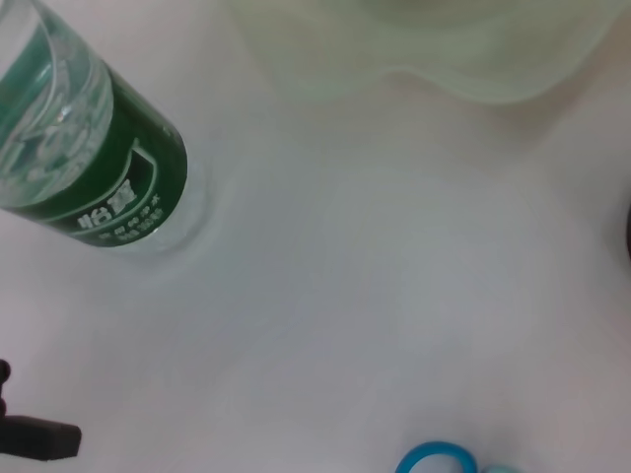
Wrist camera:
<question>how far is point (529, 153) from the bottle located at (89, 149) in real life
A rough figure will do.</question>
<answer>Measured in 3D, the distance from the bottle located at (89, 149) to point (529, 153) is 16 cm.</answer>
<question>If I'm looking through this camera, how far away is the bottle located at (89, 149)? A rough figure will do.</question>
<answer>Relative to the camera, the bottle located at (89, 149) sits at a depth of 17 cm.</answer>
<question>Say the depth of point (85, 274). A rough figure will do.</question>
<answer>From the viewpoint of this photo, point (85, 274) is 26 cm away.</answer>
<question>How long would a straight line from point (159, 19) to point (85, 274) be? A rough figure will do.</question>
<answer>Straight-line distance, point (159, 19) to point (85, 274): 12 cm.</answer>
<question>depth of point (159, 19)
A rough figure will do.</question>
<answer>The camera's distance to point (159, 19) comes out to 29 cm.</answer>
